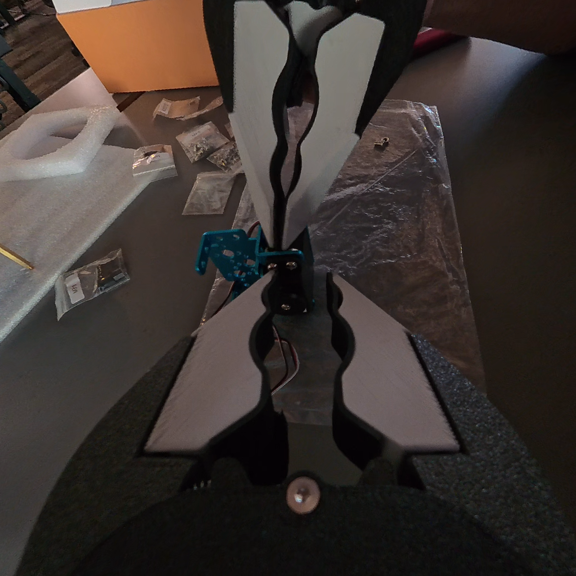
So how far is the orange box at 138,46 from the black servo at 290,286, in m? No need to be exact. 0.41 m.
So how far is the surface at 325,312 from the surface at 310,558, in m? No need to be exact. 0.16 m.
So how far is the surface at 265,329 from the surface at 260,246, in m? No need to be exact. 0.07 m.
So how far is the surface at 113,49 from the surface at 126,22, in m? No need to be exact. 0.04 m.
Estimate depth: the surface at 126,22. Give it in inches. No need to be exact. 14 in.
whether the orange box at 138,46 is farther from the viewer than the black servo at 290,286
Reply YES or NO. YES.
